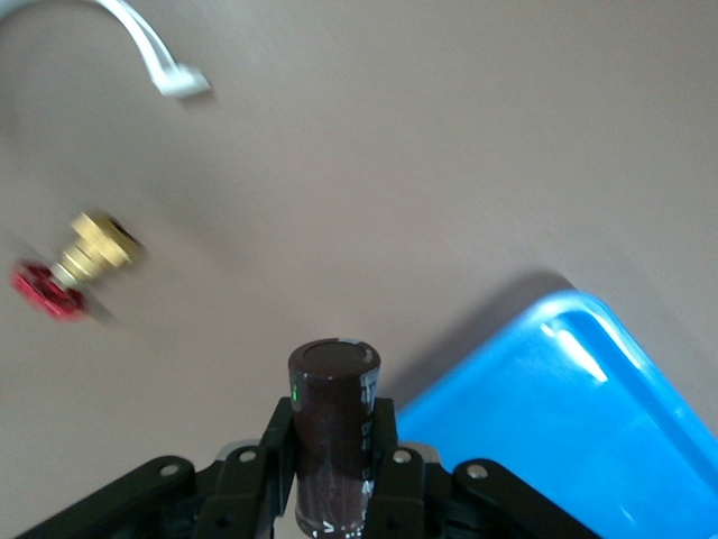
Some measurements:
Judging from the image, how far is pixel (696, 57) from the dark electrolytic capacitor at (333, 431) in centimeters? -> ~35.0 centimetres.
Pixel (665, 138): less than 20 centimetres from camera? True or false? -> False.
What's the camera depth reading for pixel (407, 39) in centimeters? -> ~29.5 centimetres.
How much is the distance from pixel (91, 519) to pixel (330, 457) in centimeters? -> ~6.5 centimetres.
